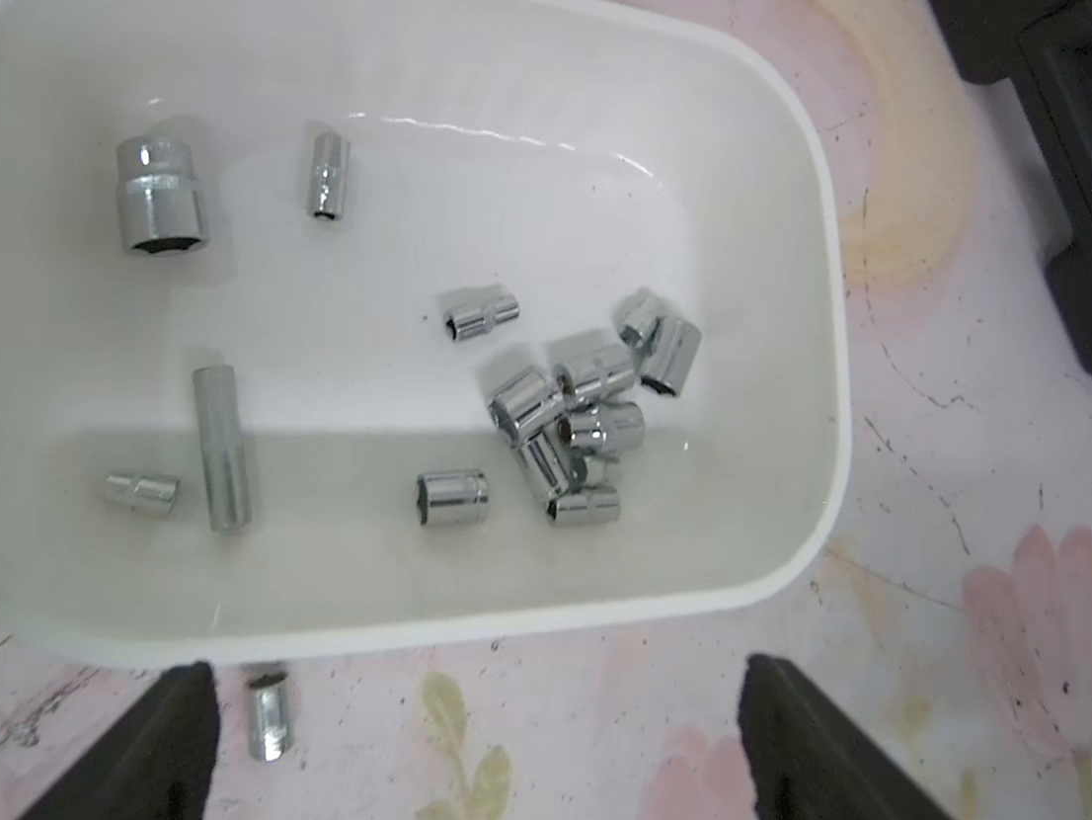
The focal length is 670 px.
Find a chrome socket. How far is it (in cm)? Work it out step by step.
Pixel: (158, 194)
Edges: (152, 135), (166, 250)
Apparent size = √((166 − 152)² + (250 − 135)²) = 116 px
True size ≈ 3.2 cm
Distance = focal length × true size / apparent size = 670 × 3.2 / 116 = 18.5 cm
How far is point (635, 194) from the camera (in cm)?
26.7
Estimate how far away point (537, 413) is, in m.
0.232
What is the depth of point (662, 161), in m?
0.260
